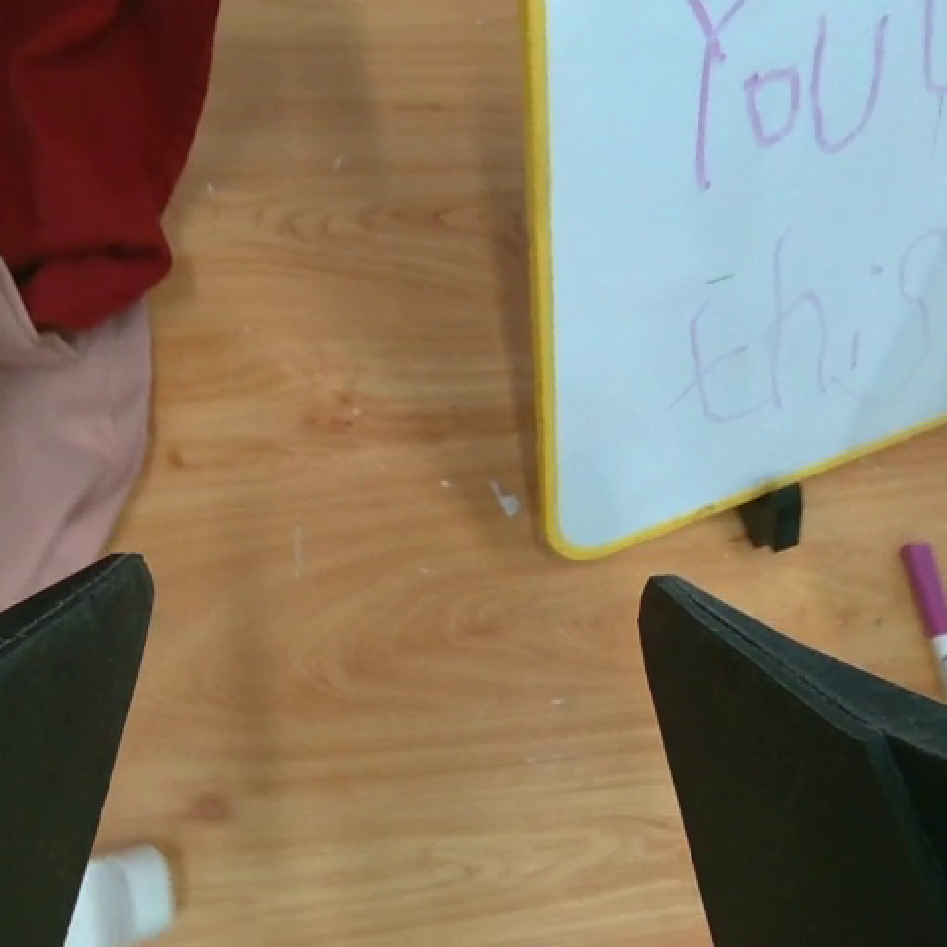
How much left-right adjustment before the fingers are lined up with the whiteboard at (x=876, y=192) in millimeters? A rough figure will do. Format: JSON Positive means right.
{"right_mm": 166}
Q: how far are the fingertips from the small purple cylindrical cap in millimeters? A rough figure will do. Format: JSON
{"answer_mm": 333}
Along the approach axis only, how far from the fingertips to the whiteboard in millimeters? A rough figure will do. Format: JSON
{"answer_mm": 190}
